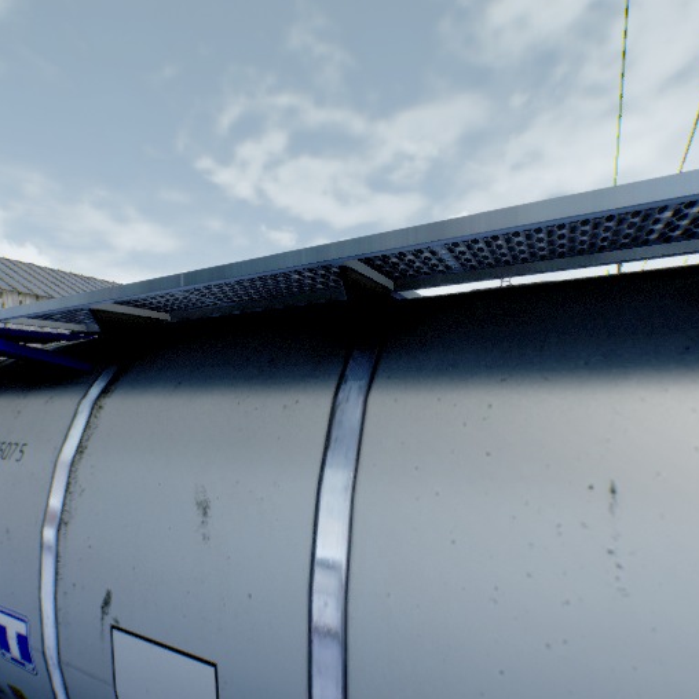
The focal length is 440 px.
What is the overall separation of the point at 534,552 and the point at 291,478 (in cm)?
79

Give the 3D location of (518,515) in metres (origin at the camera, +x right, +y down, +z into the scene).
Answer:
(0.46, 0.45, 1.20)

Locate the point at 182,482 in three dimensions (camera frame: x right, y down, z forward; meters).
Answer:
(-0.68, 0.55, 1.72)

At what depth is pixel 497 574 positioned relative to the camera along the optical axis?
3.85ft

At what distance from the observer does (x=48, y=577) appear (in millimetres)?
1954

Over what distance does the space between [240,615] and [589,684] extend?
1067mm

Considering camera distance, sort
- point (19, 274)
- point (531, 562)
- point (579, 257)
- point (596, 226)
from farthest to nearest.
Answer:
point (19, 274), point (579, 257), point (596, 226), point (531, 562)

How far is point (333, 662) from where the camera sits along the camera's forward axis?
131 centimetres

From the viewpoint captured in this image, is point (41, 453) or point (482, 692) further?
point (41, 453)

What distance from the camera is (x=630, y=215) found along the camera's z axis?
138cm

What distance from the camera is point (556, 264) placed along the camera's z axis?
1.81 meters

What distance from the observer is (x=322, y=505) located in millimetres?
1439

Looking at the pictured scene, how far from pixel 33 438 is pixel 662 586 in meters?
2.75

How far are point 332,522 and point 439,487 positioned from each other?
37 cm

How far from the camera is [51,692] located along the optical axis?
1991 mm

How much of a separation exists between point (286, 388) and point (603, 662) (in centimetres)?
125

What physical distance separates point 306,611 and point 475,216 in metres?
1.34

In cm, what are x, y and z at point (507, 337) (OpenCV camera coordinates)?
(53, -3, 153)

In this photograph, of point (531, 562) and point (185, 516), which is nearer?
point (531, 562)

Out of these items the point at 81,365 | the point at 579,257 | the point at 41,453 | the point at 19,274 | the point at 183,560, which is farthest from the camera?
the point at 19,274

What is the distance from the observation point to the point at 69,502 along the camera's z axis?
198 centimetres

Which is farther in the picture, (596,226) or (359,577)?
(596,226)

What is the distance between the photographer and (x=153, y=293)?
198 centimetres
